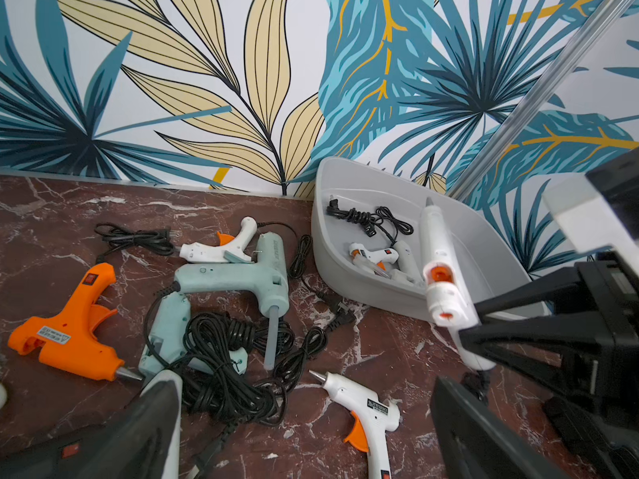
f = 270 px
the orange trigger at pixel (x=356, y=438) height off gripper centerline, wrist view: 25 cm down
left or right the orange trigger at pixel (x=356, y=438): right
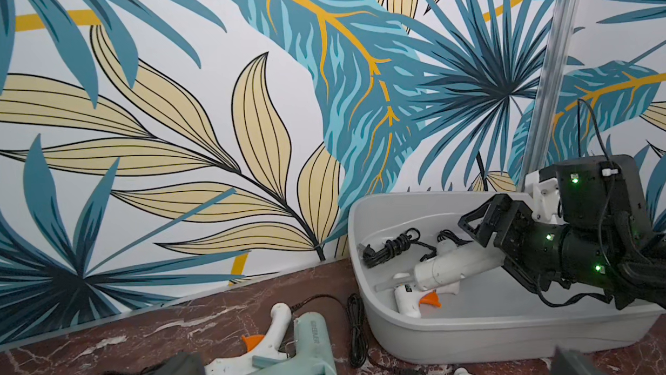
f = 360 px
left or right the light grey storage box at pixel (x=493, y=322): right
